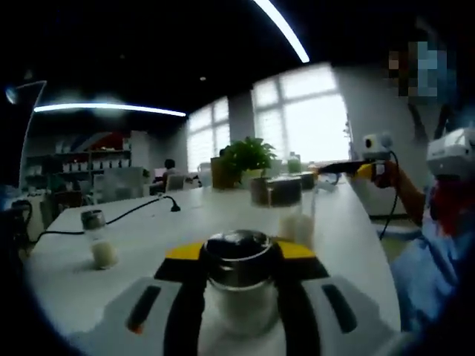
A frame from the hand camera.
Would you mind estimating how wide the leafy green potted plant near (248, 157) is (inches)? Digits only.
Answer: 13.1
